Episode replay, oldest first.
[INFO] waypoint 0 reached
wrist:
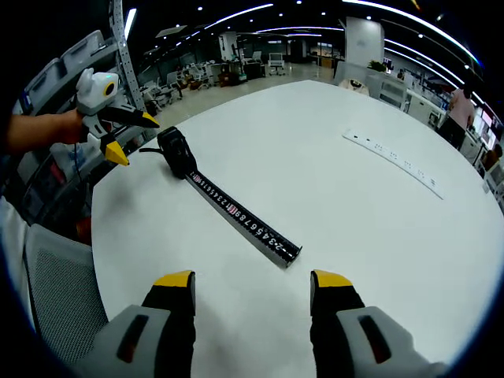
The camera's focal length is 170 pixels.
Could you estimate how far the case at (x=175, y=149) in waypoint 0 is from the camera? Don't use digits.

Twenty-six centimetres.

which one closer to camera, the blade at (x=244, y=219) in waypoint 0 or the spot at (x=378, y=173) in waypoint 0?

The blade at (x=244, y=219) in waypoint 0.

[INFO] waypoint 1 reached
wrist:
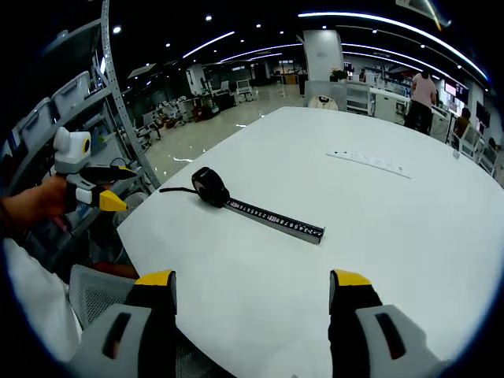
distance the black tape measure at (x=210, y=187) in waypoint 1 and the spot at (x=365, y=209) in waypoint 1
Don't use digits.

Thirty-five centimetres.

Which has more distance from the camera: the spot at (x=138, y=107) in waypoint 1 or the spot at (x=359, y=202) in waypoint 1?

The spot at (x=138, y=107) in waypoint 1.

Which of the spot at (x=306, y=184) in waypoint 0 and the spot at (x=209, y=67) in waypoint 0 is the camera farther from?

The spot at (x=209, y=67) in waypoint 0.

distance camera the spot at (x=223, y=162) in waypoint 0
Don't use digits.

Thirty-one centimetres.

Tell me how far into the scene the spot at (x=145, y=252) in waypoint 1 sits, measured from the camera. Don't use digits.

Thirty-two centimetres.

